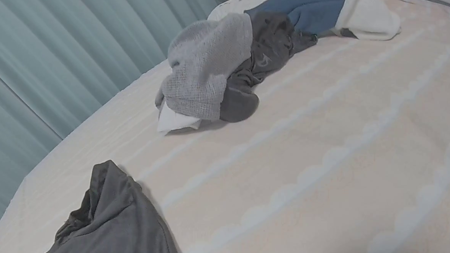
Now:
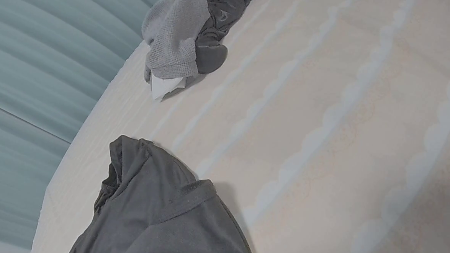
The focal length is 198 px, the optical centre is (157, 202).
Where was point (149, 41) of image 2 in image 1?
[173, 63]
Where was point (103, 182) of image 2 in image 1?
[73, 213]
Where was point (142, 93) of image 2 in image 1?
[147, 116]
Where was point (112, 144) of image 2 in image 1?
[96, 167]
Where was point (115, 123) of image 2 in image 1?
[108, 140]
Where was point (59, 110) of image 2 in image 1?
[62, 103]
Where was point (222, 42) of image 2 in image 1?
[254, 90]
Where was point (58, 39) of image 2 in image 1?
[83, 32]
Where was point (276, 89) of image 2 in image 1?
[315, 179]
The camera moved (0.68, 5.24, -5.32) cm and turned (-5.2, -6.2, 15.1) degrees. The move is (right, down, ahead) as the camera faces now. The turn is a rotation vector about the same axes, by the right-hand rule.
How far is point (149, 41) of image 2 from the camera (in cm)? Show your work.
Match in image 1: (173, 63)
Lens distortion: too large to triangulate
Estimated depth ≈ 29.4 cm
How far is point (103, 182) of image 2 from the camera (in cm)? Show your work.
Match in image 1: (73, 213)
Lens distortion: too large to triangulate
Estimated depth ≈ 35.9 cm
